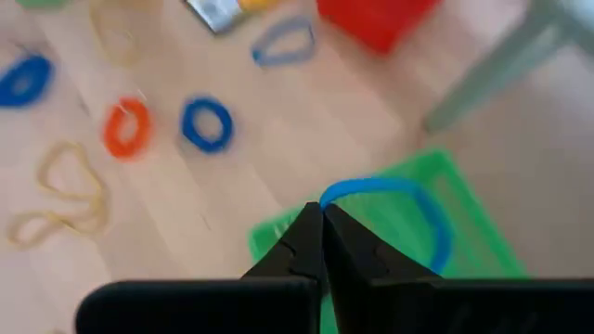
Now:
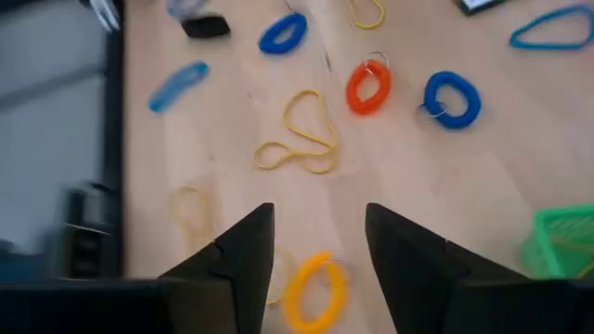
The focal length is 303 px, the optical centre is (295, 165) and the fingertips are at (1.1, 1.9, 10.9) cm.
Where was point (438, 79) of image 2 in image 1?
[191, 107]
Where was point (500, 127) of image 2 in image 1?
[255, 142]
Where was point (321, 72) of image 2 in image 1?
[77, 119]
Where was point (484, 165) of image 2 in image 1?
[244, 181]
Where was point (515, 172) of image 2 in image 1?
[269, 180]
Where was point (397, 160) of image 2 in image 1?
[167, 196]
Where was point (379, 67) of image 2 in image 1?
[133, 104]
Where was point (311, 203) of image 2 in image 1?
[84, 267]
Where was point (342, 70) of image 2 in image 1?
[100, 113]
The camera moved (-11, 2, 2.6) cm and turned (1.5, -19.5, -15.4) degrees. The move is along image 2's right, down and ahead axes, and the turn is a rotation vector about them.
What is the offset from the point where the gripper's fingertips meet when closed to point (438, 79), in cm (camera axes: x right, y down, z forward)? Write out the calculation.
In image 1: (191, 107)
Lens distortion: small
With the camera's turn undone = (191, 107) rotated by (-1.5, 19.5, 15.4) degrees = (314, 107)
Disparity in x = 314 - 438 = -124 px
Pixels from centre = 314 - 295 = 19 px
Depth = (focal length · move right - pixels from centre · move ahead) / disparity = (303 · (-11) - 19 · 2.6) / (-124) = (-3333 - 49.4) / (-124) = -3382.4 / (-124) = 27.3 cm
Right of the camera = (x - centre x) · depth / focal length = (438 - 295) · 27.3 / 303 = 12.9 cm
Down from the camera = (y - centre y) · depth / focal length = (79 - 165) · 27.3 / 303 = -7.7 cm
Offset = (right, down, depth) - fingertips = (12.9, -7.7, 27.3) - (1.1, 1.9, 10.9) = (11.8, -9.6, 16.4) cm
Between the fingers? no
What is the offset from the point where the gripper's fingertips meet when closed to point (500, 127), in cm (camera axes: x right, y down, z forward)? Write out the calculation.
In image 1: (255, 142)
Lens distortion: small
With the camera's turn undone = (255, 142) rotated by (-1.5, 19.5, 15.4) degrees = (365, 154)
Disparity in x = 365 - 500 = -135 px
Pixels from centre = 365 - 295 = 70 px
Depth = (focal length · move right - pixels from centre · move ahead) / disparity = (303 · (-11) - 70 · 2.6) / (-135) = (-3333 - 182) / (-135) = -3515 / (-135) = 26.0 cm
Right of the camera ≈ 17.8 cm
Down from the camera ≈ -3.3 cm
Offset = (right, down, depth) - fingertips = (17.8, -3.3, 26.0) - (1.1, 1.9, 10.9) = (16.7, -5.2, 15.1) cm
Between the fingers? no
